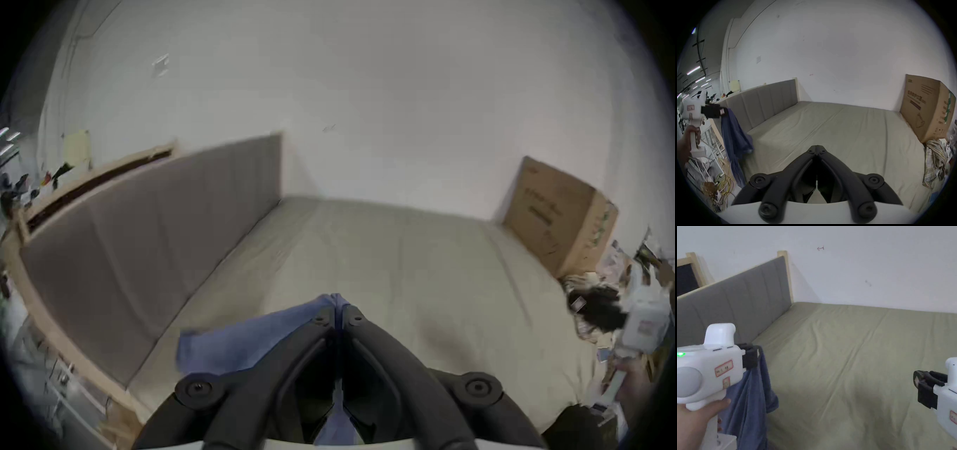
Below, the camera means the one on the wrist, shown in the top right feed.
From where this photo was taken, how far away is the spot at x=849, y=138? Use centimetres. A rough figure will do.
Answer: 48
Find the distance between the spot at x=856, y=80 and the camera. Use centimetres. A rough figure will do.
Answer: 86
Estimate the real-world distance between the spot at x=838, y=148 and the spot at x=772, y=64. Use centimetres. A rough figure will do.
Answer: 167
